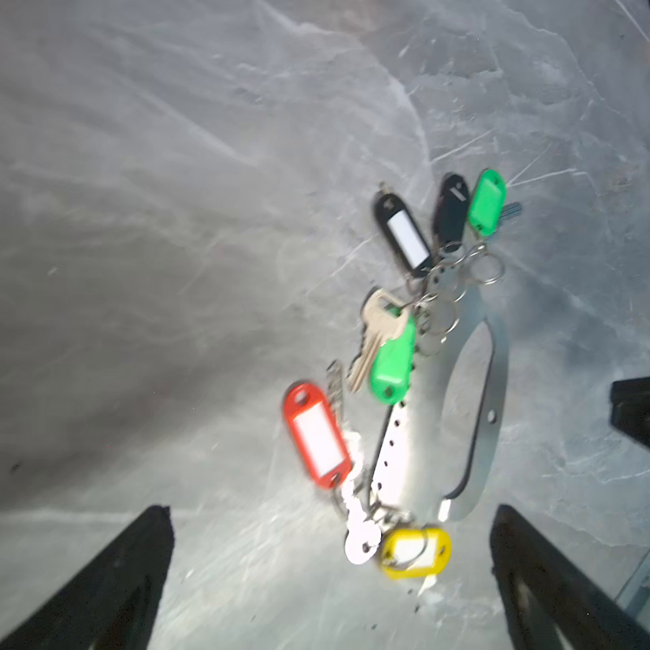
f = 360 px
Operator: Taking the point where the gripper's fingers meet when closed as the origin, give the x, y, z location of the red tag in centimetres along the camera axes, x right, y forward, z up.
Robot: (-1.1, 7.8, 1.1)
